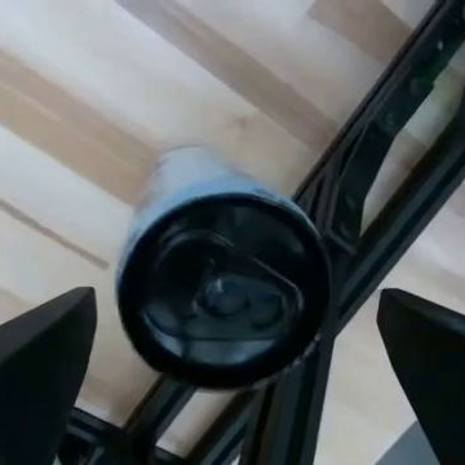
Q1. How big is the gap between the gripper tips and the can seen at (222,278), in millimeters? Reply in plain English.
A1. The gap from the gripper tips to the can seen at (222,278) is around 10 mm.

